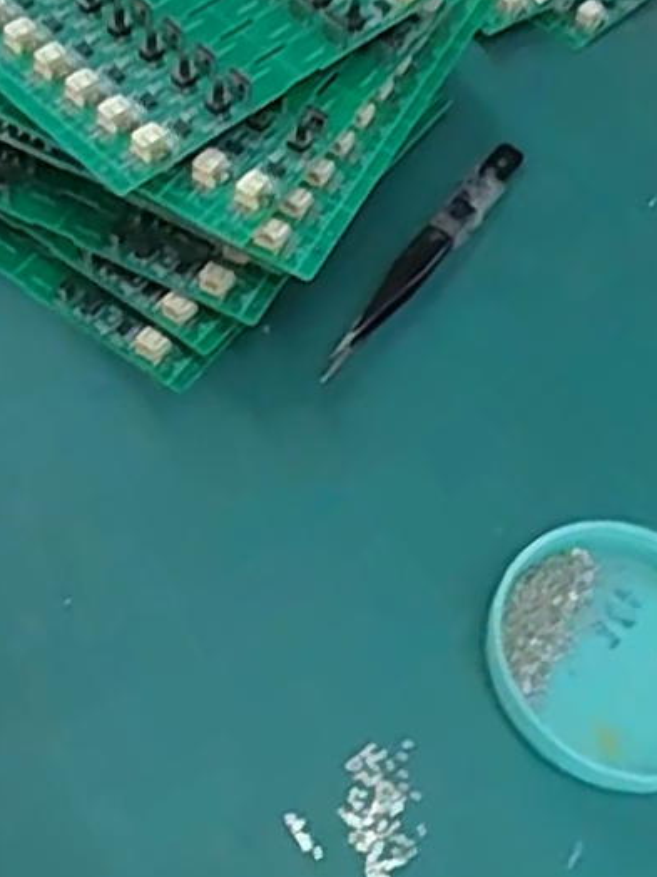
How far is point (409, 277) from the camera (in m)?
0.356
